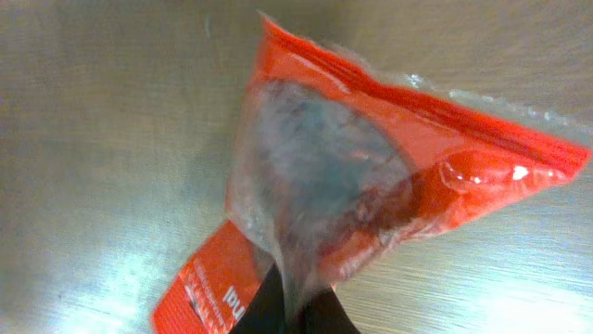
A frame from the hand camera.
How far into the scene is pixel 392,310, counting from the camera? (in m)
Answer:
0.174 m
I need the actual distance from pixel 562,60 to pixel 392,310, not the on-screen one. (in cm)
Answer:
15.4 cm
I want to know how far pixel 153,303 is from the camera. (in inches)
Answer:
8.8 in
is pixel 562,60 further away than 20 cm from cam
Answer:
no
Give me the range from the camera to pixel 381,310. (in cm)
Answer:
17.6 cm
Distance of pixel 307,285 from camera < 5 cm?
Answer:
no
